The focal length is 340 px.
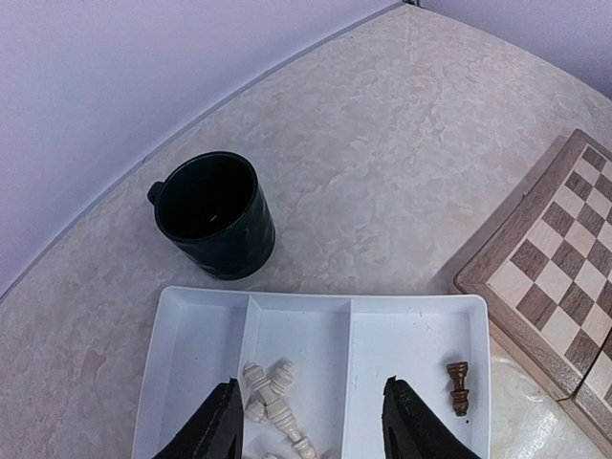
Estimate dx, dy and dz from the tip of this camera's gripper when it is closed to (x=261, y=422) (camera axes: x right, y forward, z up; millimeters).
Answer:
(-37, 141, -101)

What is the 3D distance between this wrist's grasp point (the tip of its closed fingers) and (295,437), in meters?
0.163

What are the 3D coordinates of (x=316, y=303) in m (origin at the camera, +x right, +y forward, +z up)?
(0.008, 0.262, -0.058)

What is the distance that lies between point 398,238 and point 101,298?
31.7cm

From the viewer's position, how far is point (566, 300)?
222 millimetres

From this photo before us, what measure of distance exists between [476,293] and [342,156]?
0.673 feet

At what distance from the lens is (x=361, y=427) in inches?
8.86

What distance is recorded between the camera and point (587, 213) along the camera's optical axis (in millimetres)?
258

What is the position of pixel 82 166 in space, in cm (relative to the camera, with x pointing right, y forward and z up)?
(-30.6, 38.5, 8.6)

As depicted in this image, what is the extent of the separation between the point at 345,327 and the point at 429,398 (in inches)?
3.56

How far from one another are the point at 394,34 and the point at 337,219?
38.6cm

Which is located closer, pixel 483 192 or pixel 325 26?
pixel 483 192

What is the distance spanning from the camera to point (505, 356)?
0.234 meters

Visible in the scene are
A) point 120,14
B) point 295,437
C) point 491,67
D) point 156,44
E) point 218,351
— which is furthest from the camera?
point 491,67

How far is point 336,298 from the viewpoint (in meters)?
0.251

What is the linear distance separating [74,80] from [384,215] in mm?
391

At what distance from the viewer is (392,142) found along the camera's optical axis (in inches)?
14.53

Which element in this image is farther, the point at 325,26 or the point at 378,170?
the point at 325,26

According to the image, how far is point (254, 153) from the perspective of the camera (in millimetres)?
390

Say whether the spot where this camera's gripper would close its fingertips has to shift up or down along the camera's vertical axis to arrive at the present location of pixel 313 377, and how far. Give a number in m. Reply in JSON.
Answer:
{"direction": "down", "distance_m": 0.066}

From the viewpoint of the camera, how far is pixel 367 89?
1.394 feet

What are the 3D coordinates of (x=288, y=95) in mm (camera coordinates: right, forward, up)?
(-26, 440, 185)

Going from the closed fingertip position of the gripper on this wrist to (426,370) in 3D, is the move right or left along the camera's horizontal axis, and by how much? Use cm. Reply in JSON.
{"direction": "right", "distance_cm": 9.2}

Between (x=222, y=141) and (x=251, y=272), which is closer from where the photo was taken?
(x=251, y=272)

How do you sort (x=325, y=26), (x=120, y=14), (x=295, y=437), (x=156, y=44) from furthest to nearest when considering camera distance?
(x=325, y=26)
(x=156, y=44)
(x=120, y=14)
(x=295, y=437)

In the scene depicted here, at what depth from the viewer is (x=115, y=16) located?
29.7 centimetres

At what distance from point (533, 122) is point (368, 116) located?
0.223 meters
